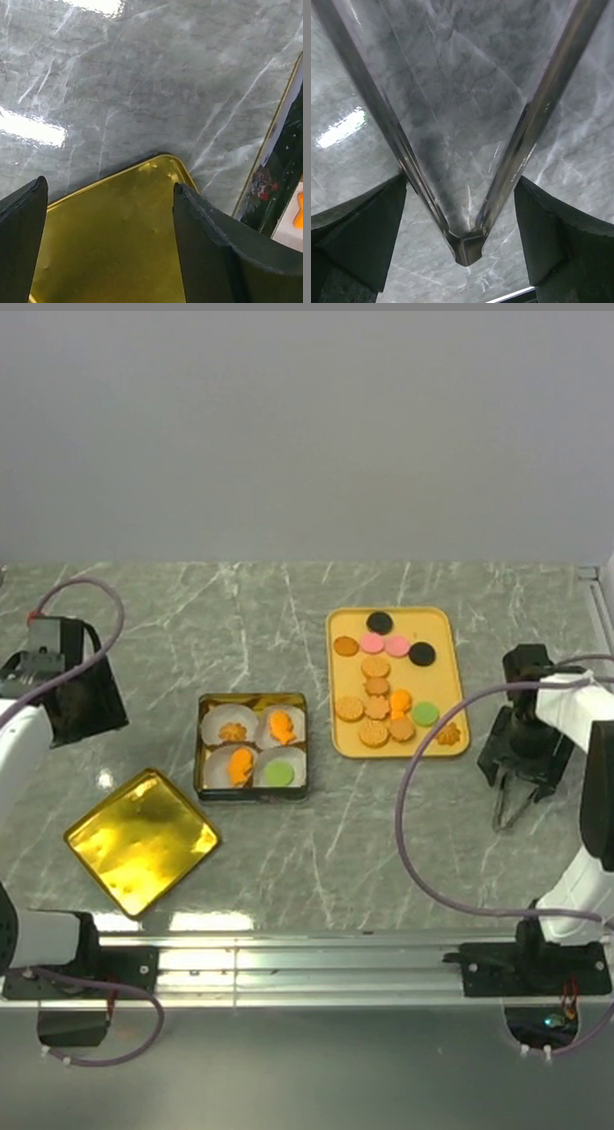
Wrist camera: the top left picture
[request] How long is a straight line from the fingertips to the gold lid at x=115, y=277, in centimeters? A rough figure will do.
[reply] 18
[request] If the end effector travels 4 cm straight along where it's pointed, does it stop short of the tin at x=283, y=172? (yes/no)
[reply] Yes.
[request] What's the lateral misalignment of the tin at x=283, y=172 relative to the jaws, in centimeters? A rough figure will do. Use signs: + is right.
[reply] +12
